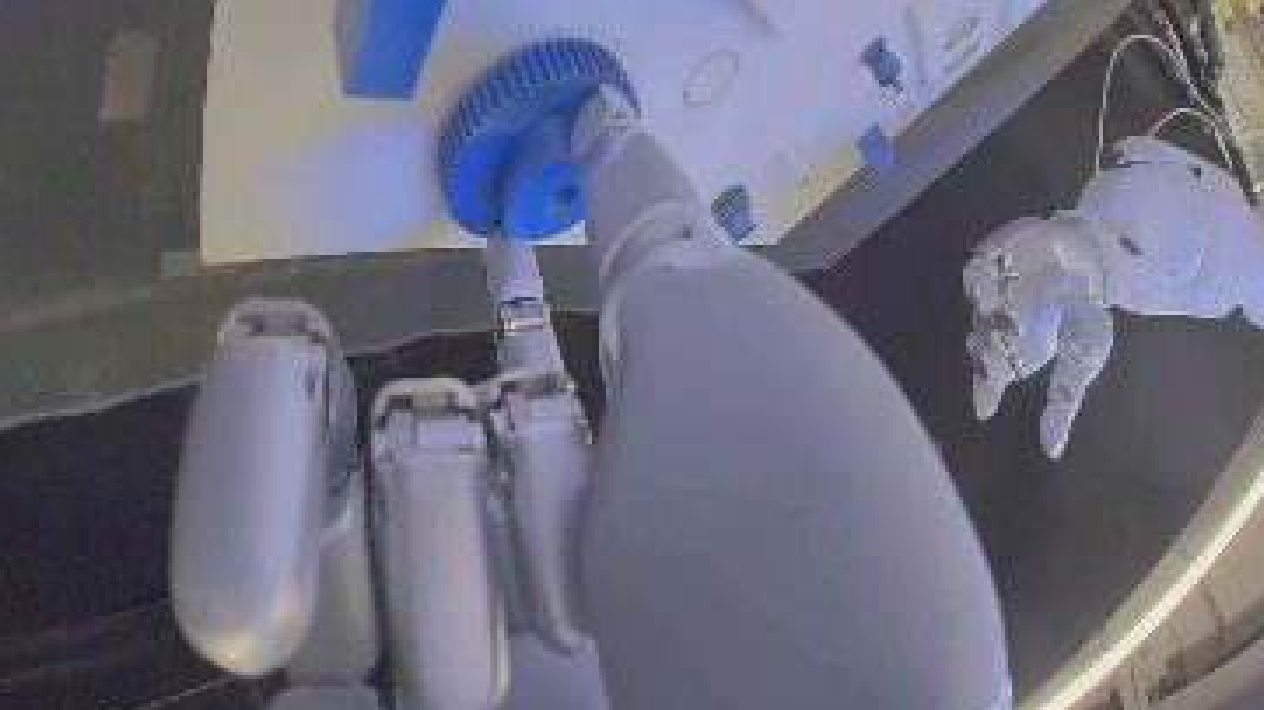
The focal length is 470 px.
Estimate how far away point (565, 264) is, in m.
0.23
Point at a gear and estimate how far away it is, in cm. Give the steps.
Pixel: (533, 138)
Edges: (480, 235), (577, 41)
Size in pixels = √((577 - 480)² + (235 - 41)²) = 217 px
Real size ≈ 5.4 cm
Depth = focal length · real size / size in pixels = 470 · 5.4 / 217 = 11.7 cm
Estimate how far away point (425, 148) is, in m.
0.12
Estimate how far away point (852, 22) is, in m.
0.17
